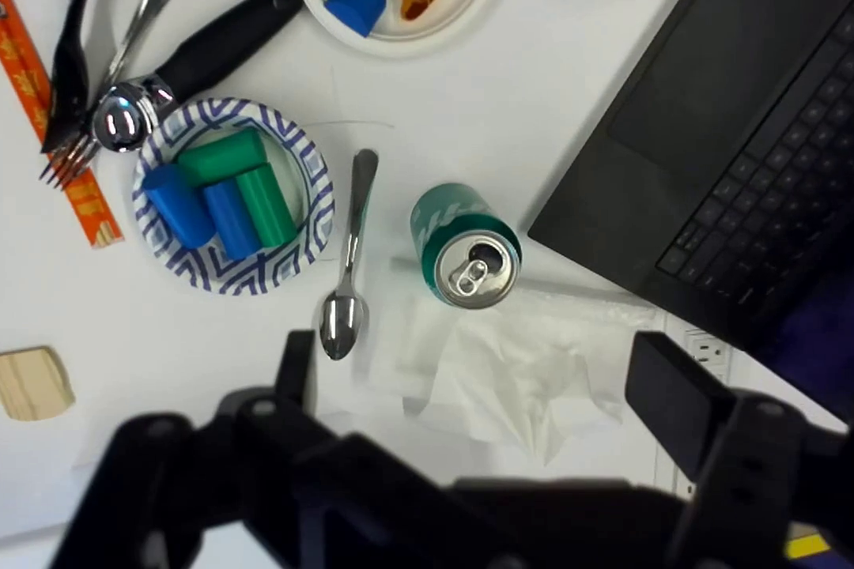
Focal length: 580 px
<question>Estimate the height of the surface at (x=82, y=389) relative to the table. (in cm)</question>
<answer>Approx. 0 centimeters.</answer>
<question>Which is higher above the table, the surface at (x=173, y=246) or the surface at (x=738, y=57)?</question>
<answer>The surface at (x=173, y=246).</answer>
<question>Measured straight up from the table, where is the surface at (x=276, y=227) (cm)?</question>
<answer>Approx. 3 centimeters.</answer>
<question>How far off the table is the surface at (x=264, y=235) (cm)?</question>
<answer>Approx. 3 centimeters.</answer>
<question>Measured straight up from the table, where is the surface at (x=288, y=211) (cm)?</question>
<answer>Approx. 2 centimeters.</answer>
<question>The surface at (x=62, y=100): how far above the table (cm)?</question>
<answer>Approx. 2 centimeters.</answer>
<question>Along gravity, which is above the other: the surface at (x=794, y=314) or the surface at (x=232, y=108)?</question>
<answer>The surface at (x=232, y=108).</answer>
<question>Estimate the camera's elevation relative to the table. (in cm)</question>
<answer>Approx. 47 centimeters.</answer>
